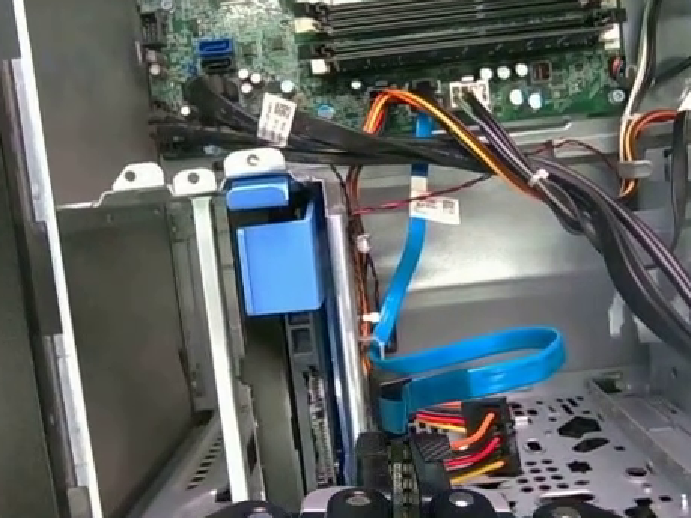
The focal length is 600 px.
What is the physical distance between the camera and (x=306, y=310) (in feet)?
0.594

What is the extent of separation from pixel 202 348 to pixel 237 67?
0.155 m

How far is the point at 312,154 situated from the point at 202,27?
0.359ft

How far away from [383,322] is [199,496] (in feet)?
0.326

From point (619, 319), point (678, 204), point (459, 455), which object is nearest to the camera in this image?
point (459, 455)

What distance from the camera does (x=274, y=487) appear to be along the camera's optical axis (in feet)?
0.620

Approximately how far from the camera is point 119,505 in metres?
0.220

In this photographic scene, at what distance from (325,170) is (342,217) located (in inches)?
3.57

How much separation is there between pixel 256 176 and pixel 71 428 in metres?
0.089

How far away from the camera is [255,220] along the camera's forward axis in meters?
0.177

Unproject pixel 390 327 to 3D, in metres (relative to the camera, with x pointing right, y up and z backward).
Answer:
(0.020, -0.030, -0.263)

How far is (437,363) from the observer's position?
20.7 centimetres

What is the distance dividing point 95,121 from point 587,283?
10.25 inches

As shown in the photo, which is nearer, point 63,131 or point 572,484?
point 63,131

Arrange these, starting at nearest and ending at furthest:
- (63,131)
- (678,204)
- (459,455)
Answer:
(459,455) → (63,131) → (678,204)

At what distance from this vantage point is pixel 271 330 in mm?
182

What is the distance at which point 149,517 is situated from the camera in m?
0.218

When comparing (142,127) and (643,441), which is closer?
(643,441)

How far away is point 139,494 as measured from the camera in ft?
0.786

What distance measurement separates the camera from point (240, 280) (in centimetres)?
17.8

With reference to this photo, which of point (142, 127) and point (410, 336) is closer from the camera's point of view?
point (142, 127)

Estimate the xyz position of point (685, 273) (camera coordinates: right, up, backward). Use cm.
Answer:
(12.9, -0.5, -22.2)

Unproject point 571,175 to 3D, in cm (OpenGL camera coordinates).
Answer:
(9.7, 3.6, -25.3)
